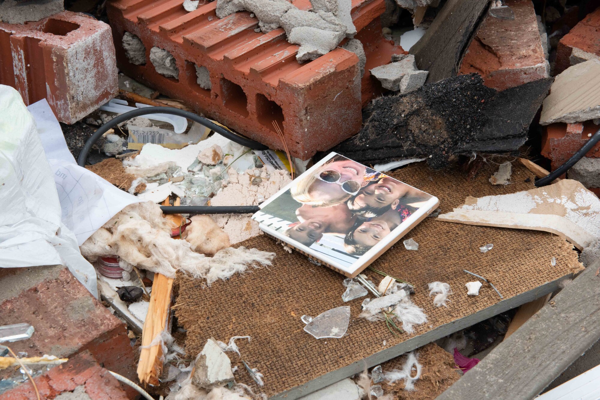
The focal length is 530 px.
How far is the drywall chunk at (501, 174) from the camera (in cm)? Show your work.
Opposite edges: (505, 162), (505, 184)
True size ≈ 10.9 cm
Size in the image = 184 - 162 = 22 px
Distance from the camera = focal length × true size / size in the image = 530 × 10.9 / 22 = 262.6 cm
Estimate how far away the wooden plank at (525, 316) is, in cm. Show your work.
Opposite edges: (505, 333), (551, 293)
True size ≈ 26.8 cm
Size in the image = √((551 - 505)² + (333 - 293)²) = 61 px
Distance from the camera = focal length × true size / size in the image = 530 × 26.8 / 61 = 232.9 cm
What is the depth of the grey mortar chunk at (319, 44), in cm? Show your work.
Opposite edges: (288, 37), (344, 37)
True size ≈ 27.5 cm
Size in the image = 344 - 288 = 56 px
Distance from the camera = focal length × true size / size in the image = 530 × 27.5 / 56 = 260.3 cm
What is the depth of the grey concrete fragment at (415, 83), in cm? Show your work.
Opposite edges: (399, 82), (425, 82)
True size ≈ 13.1 cm
Size in the image = 425 - 399 = 26 px
Distance from the camera = focal length × true size / size in the image = 530 × 13.1 / 26 = 267.0 cm
